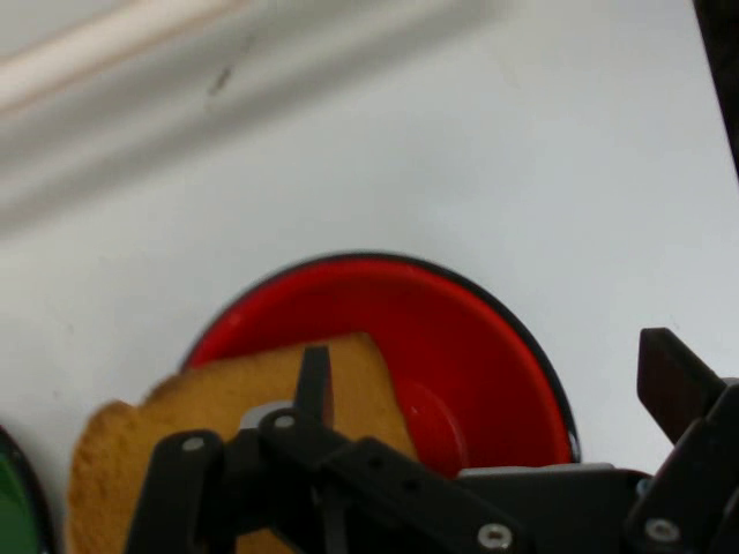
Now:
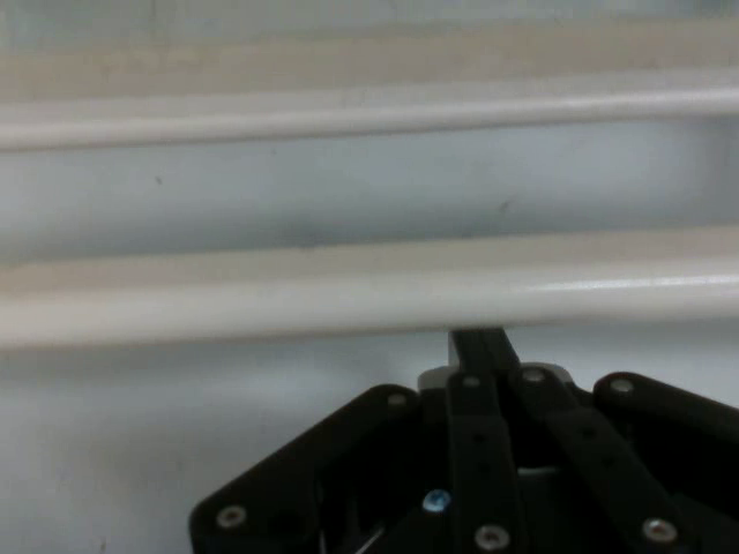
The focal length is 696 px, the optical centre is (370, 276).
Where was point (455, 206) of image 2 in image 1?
[223, 23]
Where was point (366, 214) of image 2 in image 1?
[162, 52]
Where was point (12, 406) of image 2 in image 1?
out of view
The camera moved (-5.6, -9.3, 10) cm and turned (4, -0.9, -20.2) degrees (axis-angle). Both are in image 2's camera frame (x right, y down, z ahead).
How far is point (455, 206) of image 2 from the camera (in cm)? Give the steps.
Same point in image 1: (223, 23)
Lens distortion: small
Corrected for the turn = (223, 23) rotated by (-4, 0.9, 20.2) degrees = (323, 44)
Disparity in y = 44 - 206 = -162 px
Pixels from centre = 44 - 276 = -232 px
Depth = (focal length * move down - pixels from centre * move ahead) / disparity = (696 * (-9.3) - (-232) * 10) / (-162) = (-6472.8 - (-2320)) / (-162) = -4152.8 / (-162) = 25.6 cm
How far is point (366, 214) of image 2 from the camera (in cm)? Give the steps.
Same point in image 1: (162, 52)
Lens distortion: small
Corrected for the turn = (162, 52) rotated by (-4, 0.9, 20.2) degrees = (257, 50)
Disparity in y = 50 - 214 = -164 px
Pixels from centre = 50 - 276 = -226 px
Depth = (focal length * move down - pixels from centre * move ahead) / disparity = (696 * (-9.3) - (-226) * 10) / (-164) = (-6472.8 - (-2260)) / (-164) = -4212.8 / (-164) = 25.7 cm
